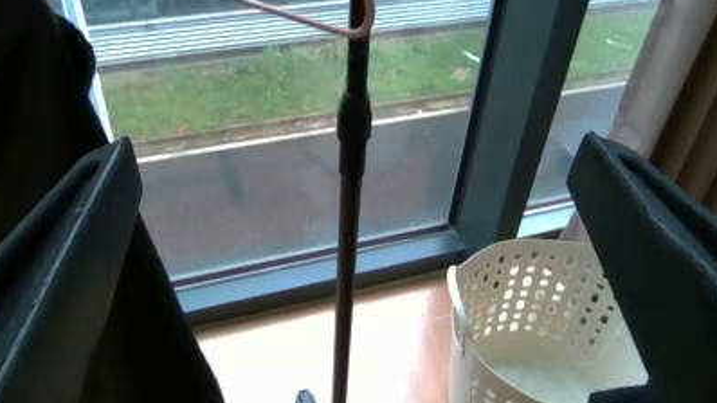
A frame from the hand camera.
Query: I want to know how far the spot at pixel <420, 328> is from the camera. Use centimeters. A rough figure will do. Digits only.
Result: 140
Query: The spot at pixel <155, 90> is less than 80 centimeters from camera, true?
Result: no
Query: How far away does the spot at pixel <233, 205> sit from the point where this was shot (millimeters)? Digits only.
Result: 1290
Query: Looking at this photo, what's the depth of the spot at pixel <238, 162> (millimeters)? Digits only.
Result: 1226
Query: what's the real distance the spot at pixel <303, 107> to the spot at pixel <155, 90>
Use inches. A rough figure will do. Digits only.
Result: 12
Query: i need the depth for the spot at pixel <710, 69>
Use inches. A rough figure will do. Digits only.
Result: 42
